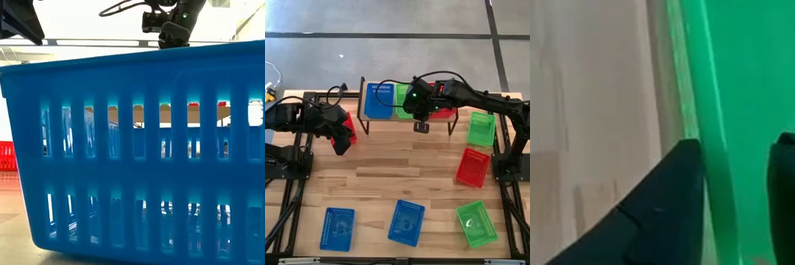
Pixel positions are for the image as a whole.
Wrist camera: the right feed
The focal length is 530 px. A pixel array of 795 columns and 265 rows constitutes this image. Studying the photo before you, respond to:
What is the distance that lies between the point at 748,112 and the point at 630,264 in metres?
0.113

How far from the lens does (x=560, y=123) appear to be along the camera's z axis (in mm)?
310

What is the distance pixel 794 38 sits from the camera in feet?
0.563

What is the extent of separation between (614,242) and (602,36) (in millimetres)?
258

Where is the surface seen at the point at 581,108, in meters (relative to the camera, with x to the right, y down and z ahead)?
(-0.047, -0.015, 0.312)

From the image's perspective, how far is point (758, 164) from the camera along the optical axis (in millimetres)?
168

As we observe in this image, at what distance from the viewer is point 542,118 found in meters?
0.308

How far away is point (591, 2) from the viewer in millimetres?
311

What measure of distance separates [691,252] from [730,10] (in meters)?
0.107

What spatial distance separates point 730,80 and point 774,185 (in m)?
0.071

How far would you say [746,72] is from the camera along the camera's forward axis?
16.8 centimetres

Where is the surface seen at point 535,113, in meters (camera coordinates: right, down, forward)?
(-0.072, -0.012, 0.307)

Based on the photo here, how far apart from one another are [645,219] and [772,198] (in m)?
0.037

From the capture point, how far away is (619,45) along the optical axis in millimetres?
315

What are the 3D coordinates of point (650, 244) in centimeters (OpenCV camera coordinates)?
(-0.1, 1.3, 6.6)

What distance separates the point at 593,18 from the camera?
0.311m

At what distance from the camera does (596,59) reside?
313mm
